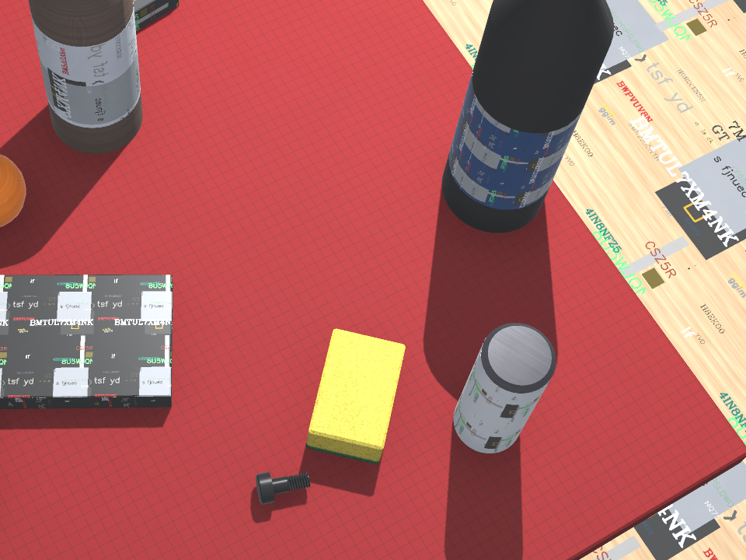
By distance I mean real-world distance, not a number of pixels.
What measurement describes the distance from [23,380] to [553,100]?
0.44 meters

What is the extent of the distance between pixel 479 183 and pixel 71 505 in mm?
399

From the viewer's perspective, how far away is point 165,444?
41.25 inches

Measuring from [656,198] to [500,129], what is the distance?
930 millimetres

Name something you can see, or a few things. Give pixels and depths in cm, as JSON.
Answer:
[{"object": "sponge", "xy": [355, 397], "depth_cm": 104.2}]

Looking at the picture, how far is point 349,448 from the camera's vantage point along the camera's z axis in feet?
3.41

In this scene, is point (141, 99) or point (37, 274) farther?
point (141, 99)

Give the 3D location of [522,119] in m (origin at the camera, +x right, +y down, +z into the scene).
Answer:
(0.109, -0.117, 1.007)

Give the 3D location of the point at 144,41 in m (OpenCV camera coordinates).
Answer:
(-0.199, -0.208, 1.208)

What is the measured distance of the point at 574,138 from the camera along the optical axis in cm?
194.1

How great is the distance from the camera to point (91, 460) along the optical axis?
1036mm

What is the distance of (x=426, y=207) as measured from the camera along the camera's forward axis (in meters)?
1.16

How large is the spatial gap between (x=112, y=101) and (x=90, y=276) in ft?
0.46

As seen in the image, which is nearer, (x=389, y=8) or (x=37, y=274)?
(x=37, y=274)

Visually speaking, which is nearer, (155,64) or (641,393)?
(641,393)

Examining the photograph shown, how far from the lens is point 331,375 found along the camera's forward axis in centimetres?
104.8

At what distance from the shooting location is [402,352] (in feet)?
3.49

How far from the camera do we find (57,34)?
1011 millimetres
